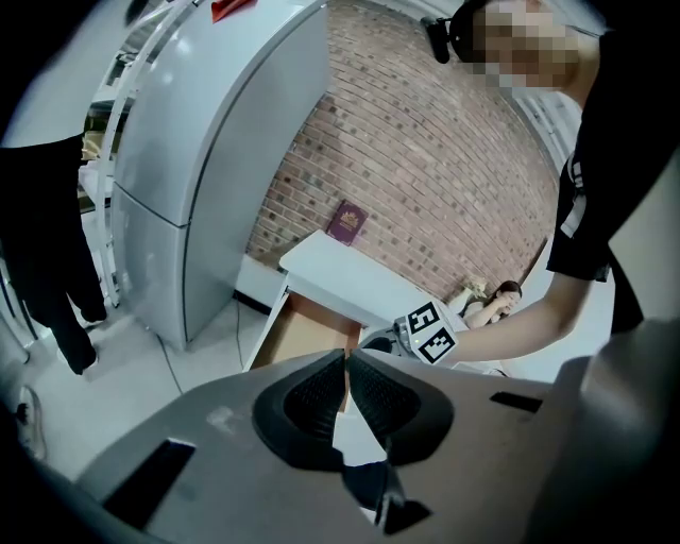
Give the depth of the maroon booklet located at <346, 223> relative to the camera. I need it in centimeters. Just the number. 84.5
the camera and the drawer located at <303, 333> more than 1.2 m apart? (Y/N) N
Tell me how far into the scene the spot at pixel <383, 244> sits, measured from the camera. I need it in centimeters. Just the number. 93.9
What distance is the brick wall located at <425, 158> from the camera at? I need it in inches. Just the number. 29.0
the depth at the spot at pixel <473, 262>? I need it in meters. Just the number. 0.985
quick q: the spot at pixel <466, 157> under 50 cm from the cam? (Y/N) N
